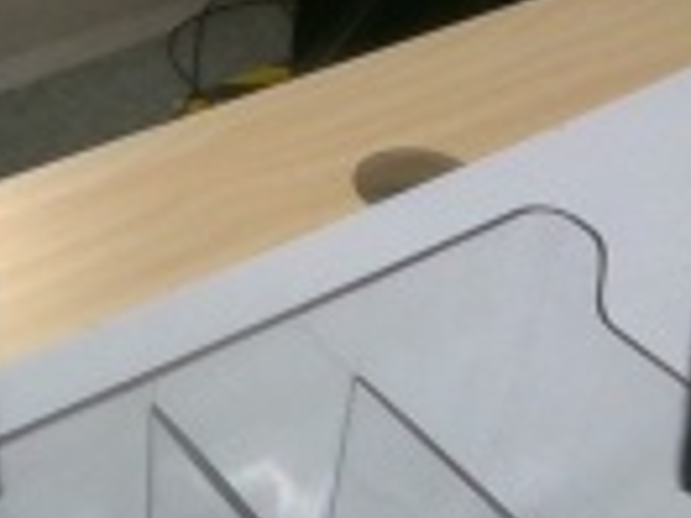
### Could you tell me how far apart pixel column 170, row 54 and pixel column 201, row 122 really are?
57.6 in

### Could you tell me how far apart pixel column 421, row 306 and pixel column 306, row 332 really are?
1.0 in

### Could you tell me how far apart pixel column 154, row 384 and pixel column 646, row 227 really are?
10.1 in

